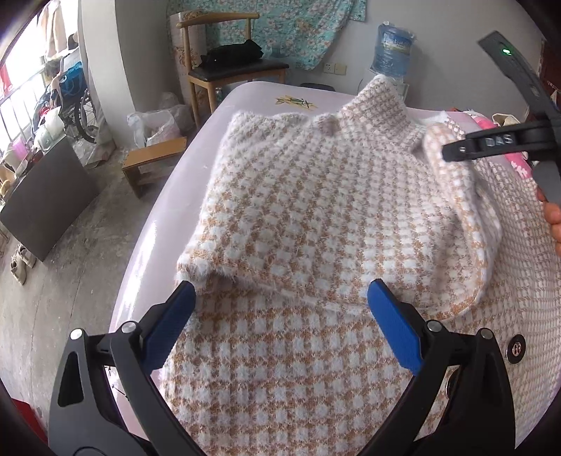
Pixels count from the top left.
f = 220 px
Which is closest to the camera between the pale pink bed at 154,239 and point 354,288?
point 354,288
Need the farther of the checked coat at 315,218 and point 385,376 from the camera.
the checked coat at 315,218
Please tell me the depth of point 366,130 as seen from the camera. A rough figure will do.
about 23 cm
So how far is the checked coat at 315,218 from the pale pink bed at 154,239? A rough figure will do.
about 13 cm
Point 310,85: less than 60 cm from camera? (Y/N)
N
